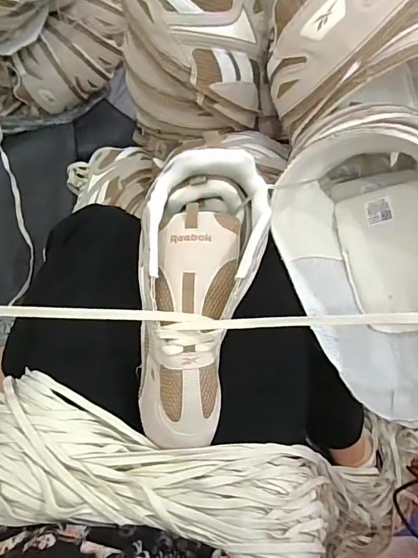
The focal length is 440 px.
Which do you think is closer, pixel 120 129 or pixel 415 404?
pixel 415 404

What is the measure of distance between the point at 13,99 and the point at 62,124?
0.084 meters

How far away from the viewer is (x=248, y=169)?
1.347 feet

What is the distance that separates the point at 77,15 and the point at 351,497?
79.6 cm

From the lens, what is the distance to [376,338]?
44.9 cm

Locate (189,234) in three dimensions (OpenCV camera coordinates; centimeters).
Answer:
(-1.8, -3.9, 39.9)

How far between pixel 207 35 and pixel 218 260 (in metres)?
0.226

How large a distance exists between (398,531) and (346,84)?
63.3 centimetres

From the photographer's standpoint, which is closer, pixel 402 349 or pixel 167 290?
pixel 167 290

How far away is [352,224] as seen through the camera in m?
0.466

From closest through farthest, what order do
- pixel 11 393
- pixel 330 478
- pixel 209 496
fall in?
pixel 209 496, pixel 11 393, pixel 330 478

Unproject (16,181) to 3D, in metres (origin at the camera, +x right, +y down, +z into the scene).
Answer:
(-0.313, -0.157, 0.716)

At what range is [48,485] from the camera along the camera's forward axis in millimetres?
352

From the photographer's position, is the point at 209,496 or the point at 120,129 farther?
the point at 120,129

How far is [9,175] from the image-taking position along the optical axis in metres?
0.712

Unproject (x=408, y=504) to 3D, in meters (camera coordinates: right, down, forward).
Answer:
(0.312, 0.353, 0.667)

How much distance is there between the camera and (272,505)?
1.211 ft

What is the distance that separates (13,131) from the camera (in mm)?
741

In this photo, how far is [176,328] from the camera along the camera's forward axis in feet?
1.245

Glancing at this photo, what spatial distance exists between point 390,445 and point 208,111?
0.531 meters

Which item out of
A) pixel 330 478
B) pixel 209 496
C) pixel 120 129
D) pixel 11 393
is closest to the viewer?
pixel 209 496

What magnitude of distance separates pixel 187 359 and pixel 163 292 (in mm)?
65

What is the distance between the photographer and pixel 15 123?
742mm
